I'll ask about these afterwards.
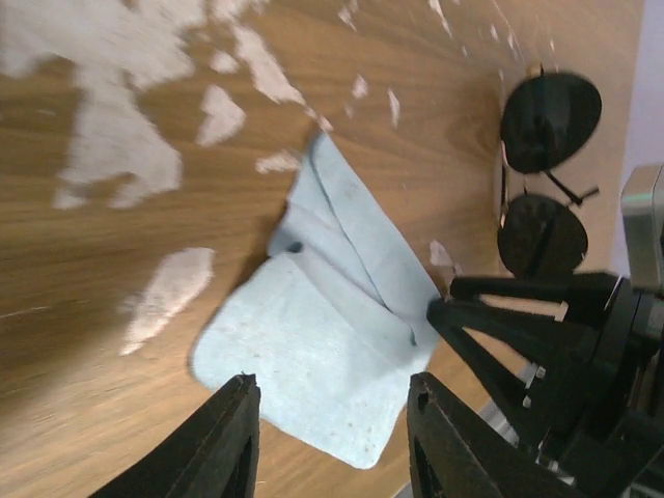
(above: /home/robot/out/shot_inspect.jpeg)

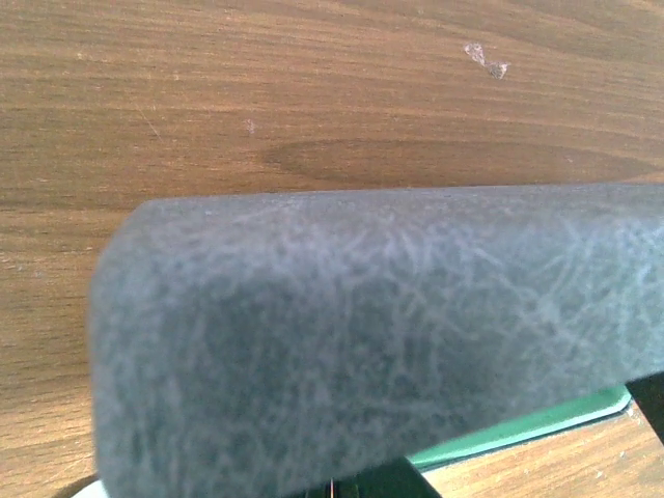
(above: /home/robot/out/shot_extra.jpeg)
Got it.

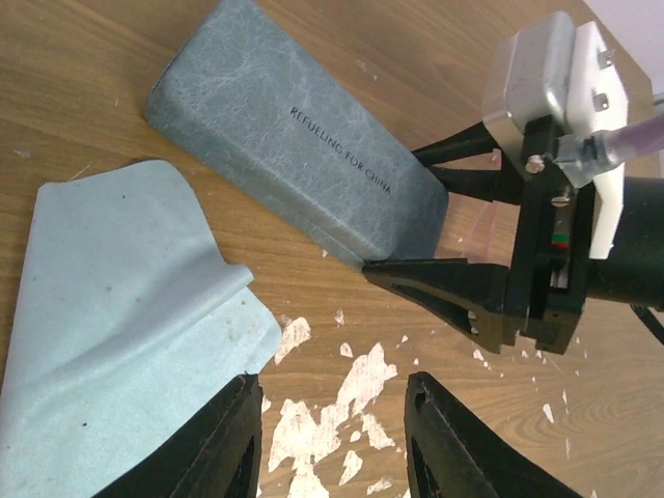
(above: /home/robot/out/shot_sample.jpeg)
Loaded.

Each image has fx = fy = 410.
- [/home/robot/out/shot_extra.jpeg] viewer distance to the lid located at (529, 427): 12.8 centimeters
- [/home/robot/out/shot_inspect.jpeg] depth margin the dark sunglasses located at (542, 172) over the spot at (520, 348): 8.7 centimeters
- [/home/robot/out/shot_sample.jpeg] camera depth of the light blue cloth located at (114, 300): 15.4 centimeters
